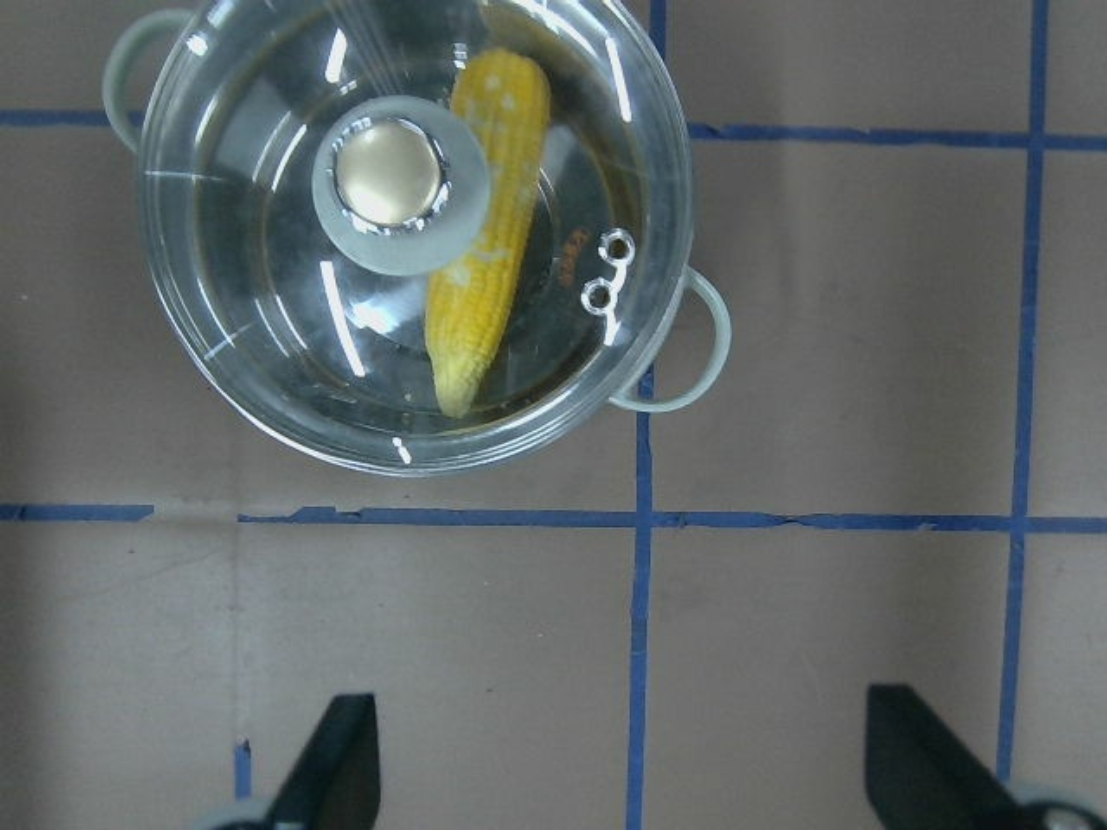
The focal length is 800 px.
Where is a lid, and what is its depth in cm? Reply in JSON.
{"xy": [417, 208], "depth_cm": 29.2}
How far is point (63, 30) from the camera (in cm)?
47.2
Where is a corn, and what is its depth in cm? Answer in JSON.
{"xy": [502, 94], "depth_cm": 38.6}
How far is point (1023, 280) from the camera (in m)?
0.495
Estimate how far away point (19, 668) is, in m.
0.489
